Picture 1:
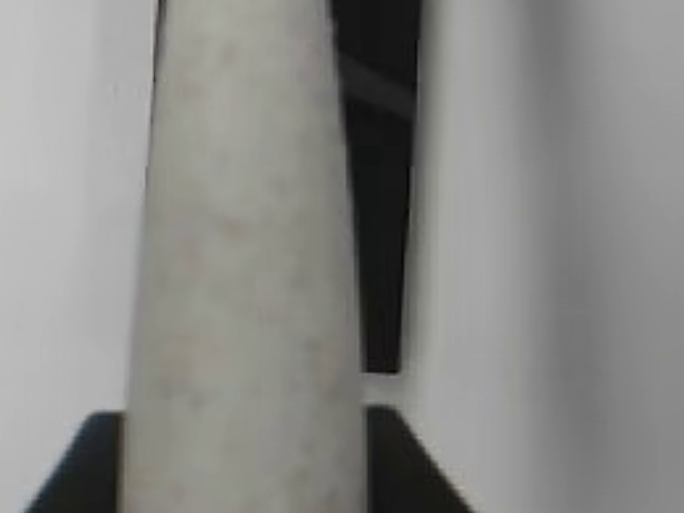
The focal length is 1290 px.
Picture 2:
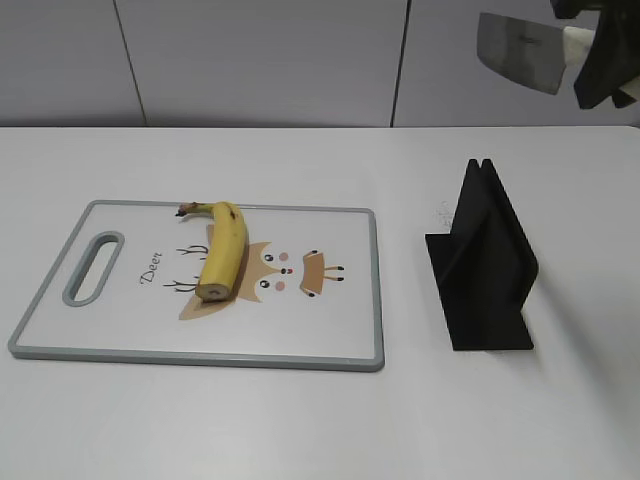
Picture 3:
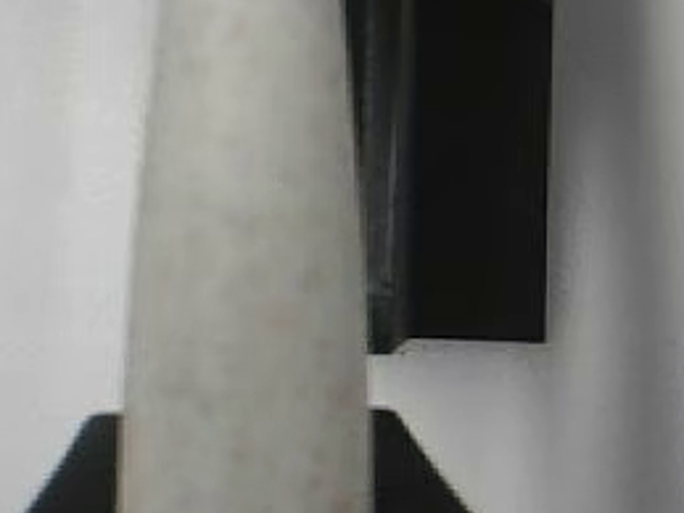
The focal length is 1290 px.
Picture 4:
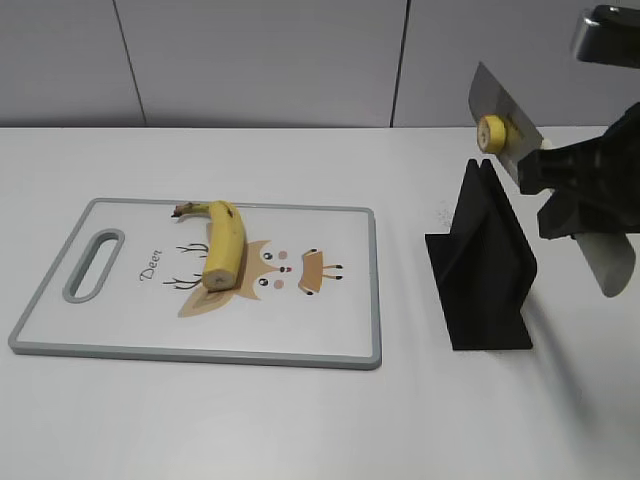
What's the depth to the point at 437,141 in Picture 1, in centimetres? 39.4 cm from the camera.
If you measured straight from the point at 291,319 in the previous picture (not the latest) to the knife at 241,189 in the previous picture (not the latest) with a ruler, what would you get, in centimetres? Estimated: 1.1 cm.
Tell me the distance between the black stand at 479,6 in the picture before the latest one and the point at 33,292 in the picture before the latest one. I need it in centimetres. Estimated: 12.7 cm.
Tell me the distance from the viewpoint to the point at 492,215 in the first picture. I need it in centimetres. About 39.5 cm from the camera.
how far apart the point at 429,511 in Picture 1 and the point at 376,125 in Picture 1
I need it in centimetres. Around 29.5 cm, point to point.
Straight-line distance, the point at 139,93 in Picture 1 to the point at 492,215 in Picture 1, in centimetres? 11.4 cm or so.
